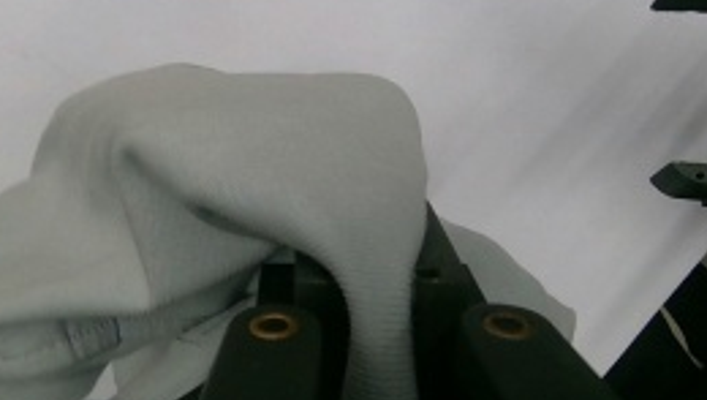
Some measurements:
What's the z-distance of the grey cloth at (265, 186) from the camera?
8.8 cm
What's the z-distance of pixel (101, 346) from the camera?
12.9 cm
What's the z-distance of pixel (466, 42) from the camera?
39.5 cm
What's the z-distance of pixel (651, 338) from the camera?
52.8 cm
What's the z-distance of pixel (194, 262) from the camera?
10.8 cm
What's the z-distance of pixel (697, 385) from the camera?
53.4 cm
